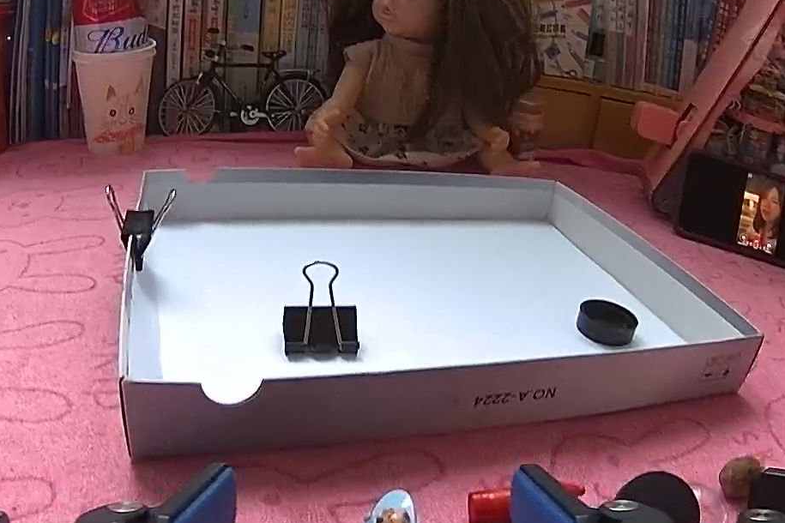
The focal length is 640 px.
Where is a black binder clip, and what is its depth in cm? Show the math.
Position in the image: (308, 332)
Opposite edges: (284, 308), (356, 308)
Apparent size = 356 - 284 = 72 px
Actual size ≈ 3.2 cm
Depth = focal length · actual size / apparent size = 640 · 3.2 / 72 = 28.4 cm
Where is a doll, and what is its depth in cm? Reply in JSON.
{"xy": [432, 30], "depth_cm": 51.5}
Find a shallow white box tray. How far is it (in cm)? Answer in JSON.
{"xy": [466, 278], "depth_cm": 37.5}
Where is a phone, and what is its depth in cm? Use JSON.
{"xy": [761, 215], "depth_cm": 49.5}
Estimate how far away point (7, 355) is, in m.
0.254
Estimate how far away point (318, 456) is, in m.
0.230
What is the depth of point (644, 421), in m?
0.274
